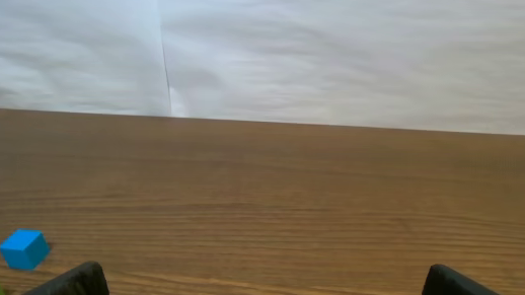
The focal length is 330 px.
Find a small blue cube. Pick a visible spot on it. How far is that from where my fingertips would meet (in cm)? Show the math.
Where the fingertips would meet: pixel (263, 280), depth: about 9.9 cm
Small blue cube: pixel (24, 249), depth: about 30.8 cm
Forward = object depth - fingertip depth = 30.8 - 9.9 = 20.9 cm
Right of the fingertips: about -22.3 cm
Down from the fingertips: about 3.6 cm
Straight-line distance = sqrt(forward^2 + right^2 + down^2) = sqrt(20.9^2 + (-22.3)^2 + 3.6^2) = 30.8 cm
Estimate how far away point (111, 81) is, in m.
0.624
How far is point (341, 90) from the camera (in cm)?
59.1
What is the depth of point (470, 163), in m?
0.518
